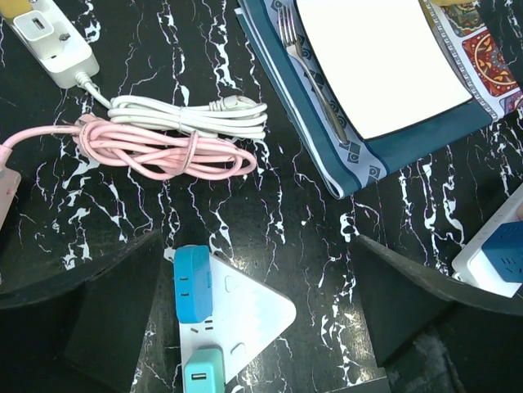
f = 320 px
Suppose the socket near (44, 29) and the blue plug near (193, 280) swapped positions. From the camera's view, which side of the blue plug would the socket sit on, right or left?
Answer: right
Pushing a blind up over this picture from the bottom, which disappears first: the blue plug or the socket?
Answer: the blue plug
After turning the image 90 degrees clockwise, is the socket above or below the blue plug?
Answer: above
